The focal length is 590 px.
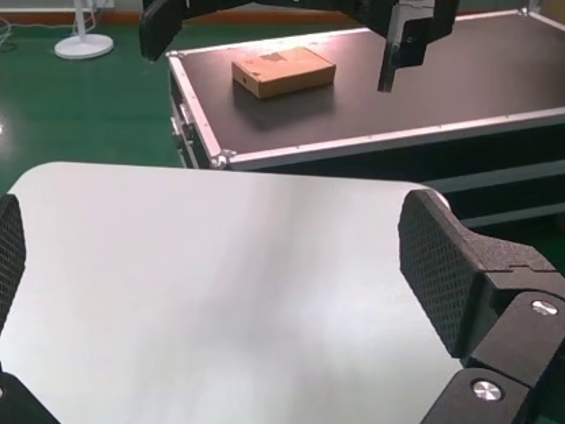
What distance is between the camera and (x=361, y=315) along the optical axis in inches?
23.97

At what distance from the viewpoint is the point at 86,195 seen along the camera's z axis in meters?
0.766

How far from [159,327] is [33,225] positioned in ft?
0.814

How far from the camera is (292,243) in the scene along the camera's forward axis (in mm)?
698

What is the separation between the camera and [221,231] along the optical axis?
714mm

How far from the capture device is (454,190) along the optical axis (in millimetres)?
1534

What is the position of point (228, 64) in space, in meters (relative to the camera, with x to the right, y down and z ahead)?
(-0.161, -0.430, 1.712)

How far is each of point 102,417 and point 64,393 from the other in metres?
0.048

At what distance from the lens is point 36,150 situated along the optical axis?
212.9 cm

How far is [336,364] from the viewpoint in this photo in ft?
1.835

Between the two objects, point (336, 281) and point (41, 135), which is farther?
point (41, 135)

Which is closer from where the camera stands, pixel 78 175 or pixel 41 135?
pixel 78 175

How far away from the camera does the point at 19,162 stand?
6.722 feet

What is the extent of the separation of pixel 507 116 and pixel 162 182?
97.3cm

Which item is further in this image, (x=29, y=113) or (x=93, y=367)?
(x=29, y=113)

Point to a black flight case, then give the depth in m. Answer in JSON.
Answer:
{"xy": [466, 105], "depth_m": 1.540}

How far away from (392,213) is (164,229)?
0.905ft

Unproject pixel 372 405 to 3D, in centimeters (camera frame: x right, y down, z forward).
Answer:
(7.2, 16.1, 52.5)
